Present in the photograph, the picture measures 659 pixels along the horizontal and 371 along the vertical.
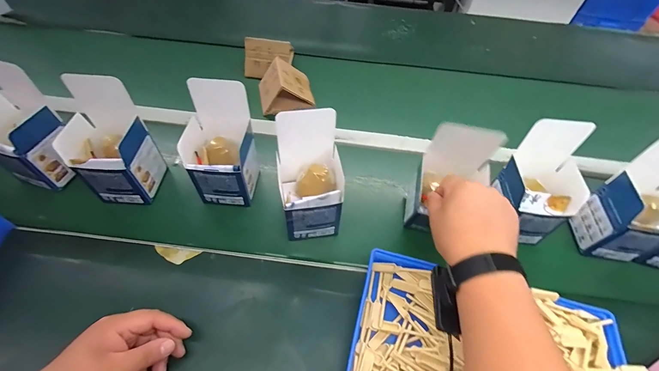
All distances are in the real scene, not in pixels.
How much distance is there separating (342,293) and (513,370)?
232mm

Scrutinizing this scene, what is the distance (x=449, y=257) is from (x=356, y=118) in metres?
0.534

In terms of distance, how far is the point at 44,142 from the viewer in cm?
44.5

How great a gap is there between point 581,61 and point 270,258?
987mm

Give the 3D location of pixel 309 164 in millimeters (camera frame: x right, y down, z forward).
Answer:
(-30, -32, 462)

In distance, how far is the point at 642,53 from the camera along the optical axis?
34.53 inches

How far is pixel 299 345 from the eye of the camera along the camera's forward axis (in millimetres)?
394

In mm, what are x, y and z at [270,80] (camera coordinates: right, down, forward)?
(-127, -224, 657)

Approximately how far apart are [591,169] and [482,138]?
0.413 metres

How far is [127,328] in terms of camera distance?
0.334m

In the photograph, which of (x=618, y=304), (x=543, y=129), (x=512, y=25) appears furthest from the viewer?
(x=512, y=25)

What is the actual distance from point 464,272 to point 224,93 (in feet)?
1.233

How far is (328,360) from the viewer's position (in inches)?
15.08

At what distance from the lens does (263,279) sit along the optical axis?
437 millimetres

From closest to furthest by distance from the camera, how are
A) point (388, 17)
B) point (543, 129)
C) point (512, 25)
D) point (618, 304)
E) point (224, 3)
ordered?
point (543, 129), point (618, 304), point (512, 25), point (388, 17), point (224, 3)

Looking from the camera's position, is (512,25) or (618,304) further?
(512,25)

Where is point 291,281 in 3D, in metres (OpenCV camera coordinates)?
(-0.054, 0.136, 0.437)

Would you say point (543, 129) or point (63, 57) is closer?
point (543, 129)

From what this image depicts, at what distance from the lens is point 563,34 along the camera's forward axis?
0.860m

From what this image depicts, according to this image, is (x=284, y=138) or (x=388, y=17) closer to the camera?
(x=284, y=138)

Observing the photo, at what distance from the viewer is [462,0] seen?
77.97 inches

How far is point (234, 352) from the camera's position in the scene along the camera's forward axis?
0.386m

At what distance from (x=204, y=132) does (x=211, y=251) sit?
18.1 cm
